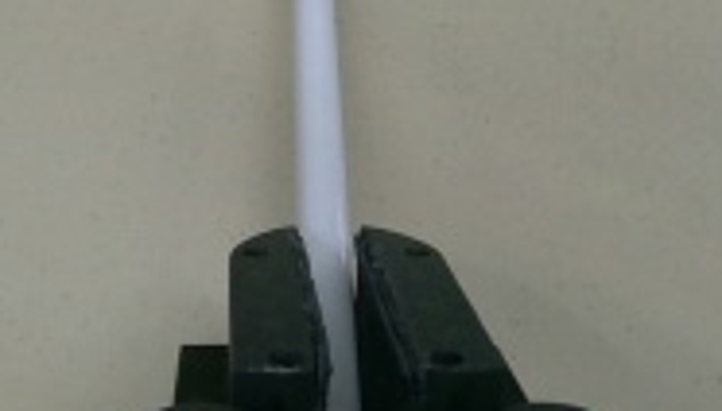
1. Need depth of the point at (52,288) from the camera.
The camera is separated from the point at (52,288) by 0.121 m.
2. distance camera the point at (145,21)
The point at (145,21) lies at roughly 0.147 m from the camera.
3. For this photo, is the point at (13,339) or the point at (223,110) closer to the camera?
Between the point at (13,339) and the point at (223,110), the one more in the foreground is the point at (13,339).
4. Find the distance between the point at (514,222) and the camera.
The picture puts the point at (514,222) at a depth of 0.134 m.
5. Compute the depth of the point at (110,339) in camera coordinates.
The distance from the camera to the point at (110,339) is 0.118 m.
